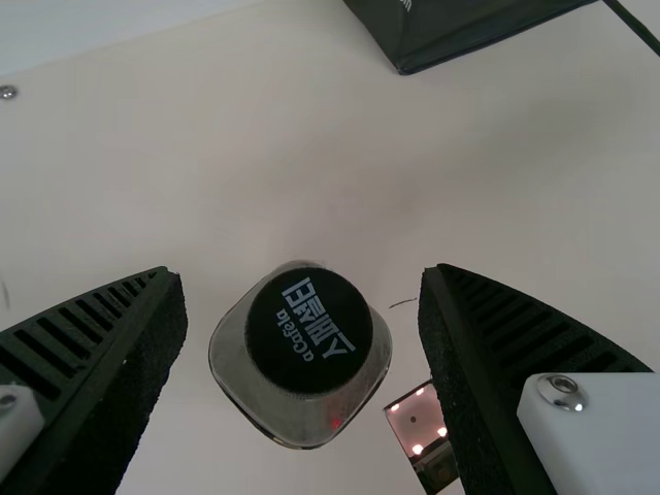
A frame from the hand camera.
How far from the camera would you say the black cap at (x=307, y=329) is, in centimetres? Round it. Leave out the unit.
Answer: 12
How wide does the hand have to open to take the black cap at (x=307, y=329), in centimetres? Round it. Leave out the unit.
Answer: 4
